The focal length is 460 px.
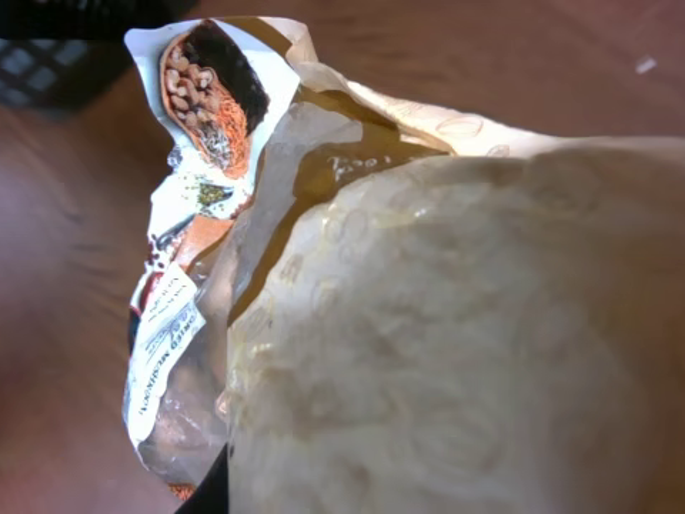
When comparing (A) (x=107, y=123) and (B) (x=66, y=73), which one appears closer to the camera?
(B) (x=66, y=73)

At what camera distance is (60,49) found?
14.52 inches

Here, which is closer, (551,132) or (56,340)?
(551,132)

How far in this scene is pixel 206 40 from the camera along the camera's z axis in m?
0.112

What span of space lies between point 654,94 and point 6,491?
53.4 centimetres

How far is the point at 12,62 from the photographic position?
35.9 centimetres

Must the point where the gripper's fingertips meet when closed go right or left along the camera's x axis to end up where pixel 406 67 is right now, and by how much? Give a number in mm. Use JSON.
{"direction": "right", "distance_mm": 49}

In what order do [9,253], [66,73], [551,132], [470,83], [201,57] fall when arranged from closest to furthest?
[201,57]
[551,132]
[470,83]
[66,73]
[9,253]

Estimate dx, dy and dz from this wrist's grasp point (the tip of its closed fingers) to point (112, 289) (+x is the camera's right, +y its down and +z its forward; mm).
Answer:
(-184, -9, 275)

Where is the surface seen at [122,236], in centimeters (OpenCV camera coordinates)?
(-18.4, -1.7, 38.1)

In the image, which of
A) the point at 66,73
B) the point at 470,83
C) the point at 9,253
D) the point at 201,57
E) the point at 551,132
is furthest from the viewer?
the point at 9,253

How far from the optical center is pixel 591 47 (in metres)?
0.309

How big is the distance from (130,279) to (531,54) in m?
0.342

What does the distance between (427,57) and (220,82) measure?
270 mm

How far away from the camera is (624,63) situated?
0.300 m

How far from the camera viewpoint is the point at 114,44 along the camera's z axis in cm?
39.4

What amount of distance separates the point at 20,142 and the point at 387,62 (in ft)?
1.227

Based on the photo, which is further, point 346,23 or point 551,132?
point 346,23

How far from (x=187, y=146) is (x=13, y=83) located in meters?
0.367

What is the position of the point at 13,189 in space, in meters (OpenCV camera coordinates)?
(-0.320, -0.066, 0.441)

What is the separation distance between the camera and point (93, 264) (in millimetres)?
382

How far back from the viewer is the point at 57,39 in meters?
0.361

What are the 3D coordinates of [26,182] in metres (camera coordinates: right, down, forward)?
(-0.305, -0.072, 0.437)

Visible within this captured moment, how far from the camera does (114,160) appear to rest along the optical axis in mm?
408

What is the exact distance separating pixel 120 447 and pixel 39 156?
0.294 m

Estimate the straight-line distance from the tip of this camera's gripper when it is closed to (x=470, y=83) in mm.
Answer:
295

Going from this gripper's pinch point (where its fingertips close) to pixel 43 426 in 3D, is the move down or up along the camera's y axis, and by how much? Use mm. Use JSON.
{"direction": "down", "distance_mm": 97}
